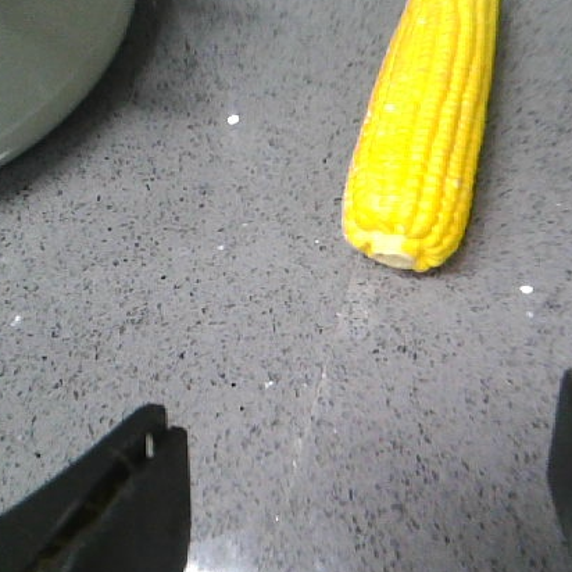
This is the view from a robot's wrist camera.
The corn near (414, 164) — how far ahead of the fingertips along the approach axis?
Roughly 6.4 in
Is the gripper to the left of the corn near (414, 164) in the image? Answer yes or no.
Yes
